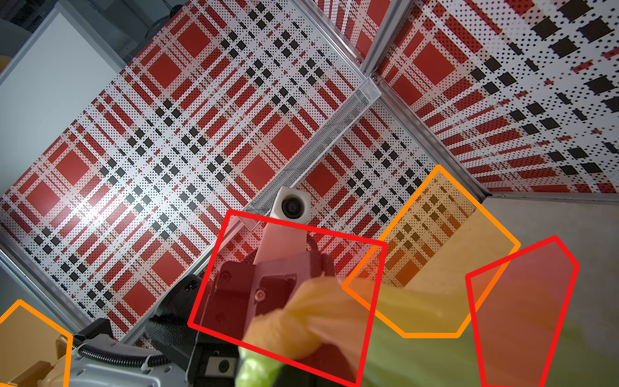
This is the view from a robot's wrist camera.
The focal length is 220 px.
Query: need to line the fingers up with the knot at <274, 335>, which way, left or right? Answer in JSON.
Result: {"estimate": "left"}
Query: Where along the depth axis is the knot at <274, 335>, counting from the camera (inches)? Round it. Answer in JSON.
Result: {"estimate_in": 3}
